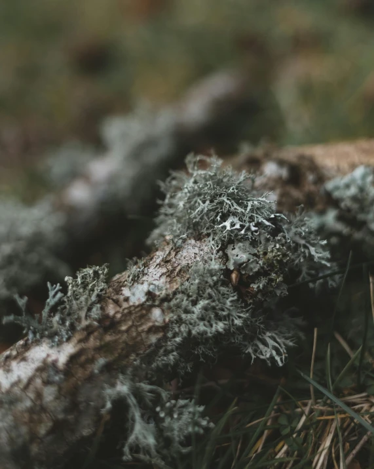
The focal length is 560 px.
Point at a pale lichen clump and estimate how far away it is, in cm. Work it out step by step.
Pixel: (231, 250)
Opposite edges: (231, 170), (231, 345)
Apparent span = 345 - 170 = 175 px
Actual span ≈ 6.0 cm
Depth = focal length · actual span / apparent span = 560 · 6.0 / 175 = 19.2 cm
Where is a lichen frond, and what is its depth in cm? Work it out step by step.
Pixel: (155, 420)
Opposite edges: (107, 391), (189, 446)
Apparent span = √((189 - 107)² + (446 - 391)²) = 99 px
Actual span ≈ 3.2 cm
Depth = focal length · actual span / apparent span = 560 · 3.2 / 99 = 18.1 cm
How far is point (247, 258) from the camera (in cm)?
18.8
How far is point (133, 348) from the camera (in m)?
0.184
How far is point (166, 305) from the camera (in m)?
0.188
